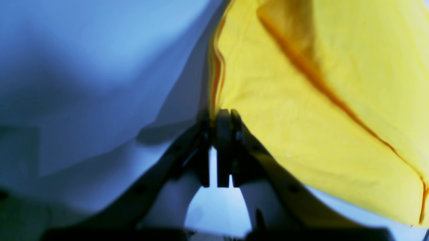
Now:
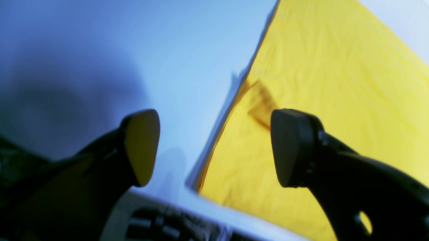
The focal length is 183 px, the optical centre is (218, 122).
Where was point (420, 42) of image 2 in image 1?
out of view
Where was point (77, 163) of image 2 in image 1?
on the gripper
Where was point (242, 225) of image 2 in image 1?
[226, 233]
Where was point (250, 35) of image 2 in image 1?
out of view
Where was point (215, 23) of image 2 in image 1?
out of view
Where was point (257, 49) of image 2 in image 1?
out of view
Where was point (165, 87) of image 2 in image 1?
out of view
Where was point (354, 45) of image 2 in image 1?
out of view
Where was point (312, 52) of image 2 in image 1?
out of view
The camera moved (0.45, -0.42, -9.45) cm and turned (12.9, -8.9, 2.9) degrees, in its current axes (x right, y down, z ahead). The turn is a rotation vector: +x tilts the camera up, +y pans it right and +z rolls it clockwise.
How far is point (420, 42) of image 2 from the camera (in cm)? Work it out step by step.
Match in image 1: out of view, so can't triangulate
Estimated depth ≈ 33.6 cm
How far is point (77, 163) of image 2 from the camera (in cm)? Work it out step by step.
Match in image 1: it moves with the camera, so can't triangulate
Estimated depth ≈ 5.8 cm
